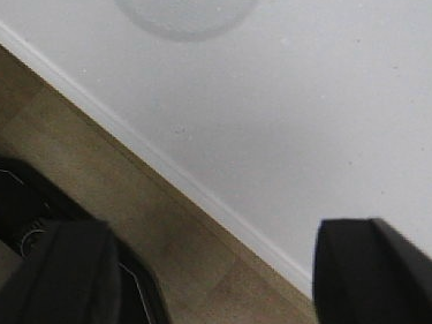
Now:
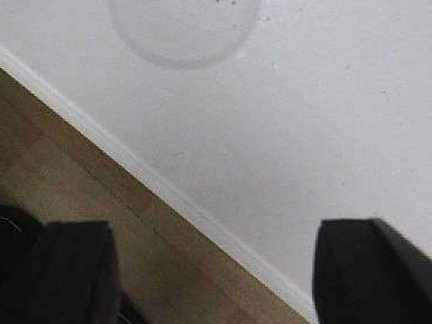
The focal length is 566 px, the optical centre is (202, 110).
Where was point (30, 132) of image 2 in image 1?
[30, 84]
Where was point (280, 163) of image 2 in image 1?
[285, 141]
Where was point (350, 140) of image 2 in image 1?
[358, 117]
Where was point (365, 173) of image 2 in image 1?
[372, 152]
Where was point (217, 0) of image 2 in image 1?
out of view
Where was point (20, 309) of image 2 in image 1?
on the gripper
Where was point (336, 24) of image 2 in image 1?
out of view
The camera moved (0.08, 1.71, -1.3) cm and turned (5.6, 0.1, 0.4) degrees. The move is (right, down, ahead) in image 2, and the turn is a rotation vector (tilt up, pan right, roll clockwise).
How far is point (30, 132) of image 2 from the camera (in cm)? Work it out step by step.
Same point in image 1: (30, 84)
Lens distortion: small
Corrected for the turn = (30, 84) rotated by (-5.6, -0.1, -0.4) degrees = (29, 141)
Parallax in y = 141 - 132 = 9 px, too small to triangulate
Depth by eye ≈ 112.4 cm
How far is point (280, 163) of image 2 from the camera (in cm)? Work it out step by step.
Same point in image 1: (285, 141)
Lens distortion: small
Corrected for the turn = (285, 141) rotated by (-5.6, -0.1, -0.4) degrees = (285, 196)
Parallax in y = 196 - 163 = 33 px
Pixels from centre = 196 - 110 = 86 px
Depth = (focal length · move down - pixels from centre · move ahead) / parallax = (566 · 1.71 - 86 · (-1.3)) / 33 = (967.86 - (-111.8)) / 33 = 1079.66 / 33 = 32.7 cm
